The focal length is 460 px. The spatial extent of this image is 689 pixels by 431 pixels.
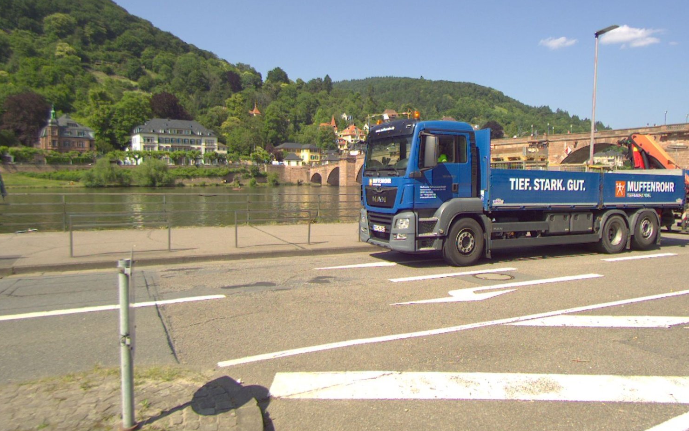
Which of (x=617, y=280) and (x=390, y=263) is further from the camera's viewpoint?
(x=390, y=263)

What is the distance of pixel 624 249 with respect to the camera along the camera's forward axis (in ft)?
37.8

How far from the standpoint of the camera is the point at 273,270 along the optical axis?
870 cm

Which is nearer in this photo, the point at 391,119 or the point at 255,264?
the point at 255,264

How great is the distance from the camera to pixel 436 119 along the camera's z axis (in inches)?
377

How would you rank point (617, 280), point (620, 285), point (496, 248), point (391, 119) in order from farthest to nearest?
point (496, 248) > point (391, 119) > point (617, 280) > point (620, 285)

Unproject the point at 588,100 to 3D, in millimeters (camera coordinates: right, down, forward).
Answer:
(9161, -4131, 16820)

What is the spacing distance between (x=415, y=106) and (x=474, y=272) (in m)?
3.58

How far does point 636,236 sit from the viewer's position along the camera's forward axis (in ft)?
41.2

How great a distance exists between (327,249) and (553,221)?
5622 mm

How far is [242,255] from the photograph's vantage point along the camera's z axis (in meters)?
10.7

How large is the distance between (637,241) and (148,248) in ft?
43.6

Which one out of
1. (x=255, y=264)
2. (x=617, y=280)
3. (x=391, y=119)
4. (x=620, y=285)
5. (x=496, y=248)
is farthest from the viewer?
(x=496, y=248)

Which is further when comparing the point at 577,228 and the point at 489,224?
the point at 577,228

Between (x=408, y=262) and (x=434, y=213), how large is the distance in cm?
113

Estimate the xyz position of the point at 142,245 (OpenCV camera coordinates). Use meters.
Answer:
(-4.80, 0.68, 11.10)

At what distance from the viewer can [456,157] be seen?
980 cm

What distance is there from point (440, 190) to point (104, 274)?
6.74 metres

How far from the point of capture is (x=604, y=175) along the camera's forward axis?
11.7 m

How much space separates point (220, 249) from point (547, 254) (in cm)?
770

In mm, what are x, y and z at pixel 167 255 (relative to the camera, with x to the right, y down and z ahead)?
(-3805, 818, 10038)

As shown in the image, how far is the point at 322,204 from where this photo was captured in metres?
17.1

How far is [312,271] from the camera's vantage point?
875cm
